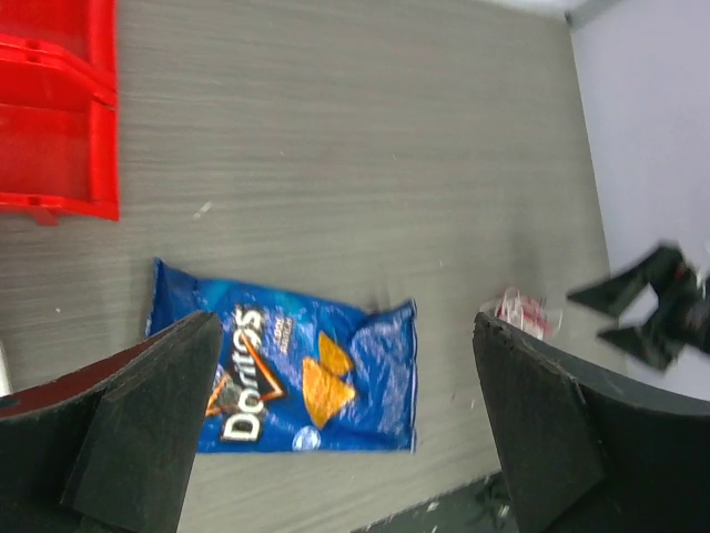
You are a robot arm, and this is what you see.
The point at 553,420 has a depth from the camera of 3.6 inches.
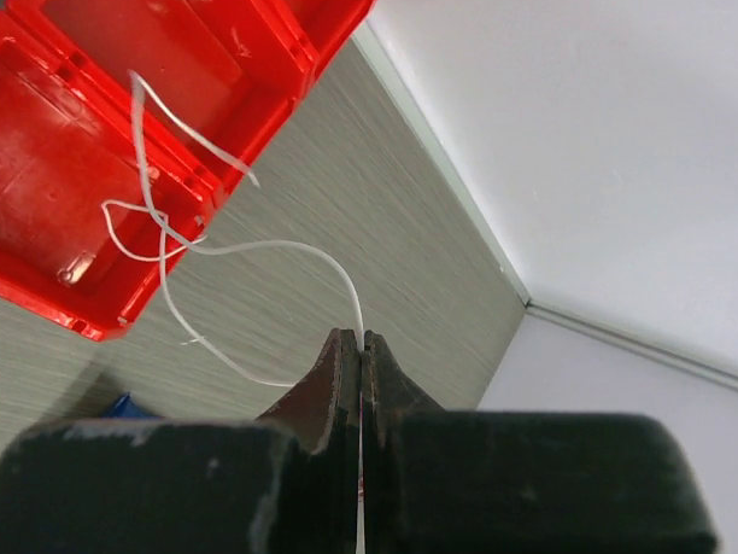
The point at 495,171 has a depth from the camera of 24.9 inches.
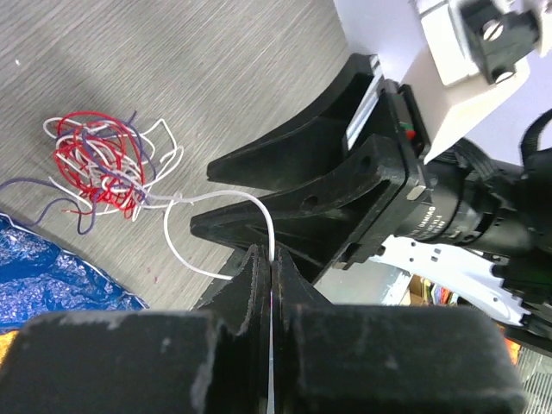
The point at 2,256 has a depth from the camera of 9.1 inches.
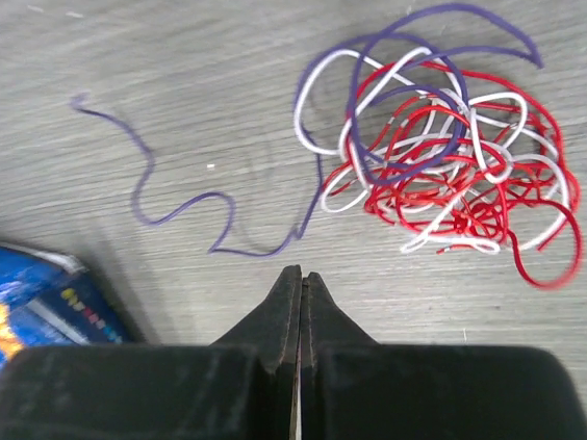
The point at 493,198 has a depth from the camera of 6.7 inches.
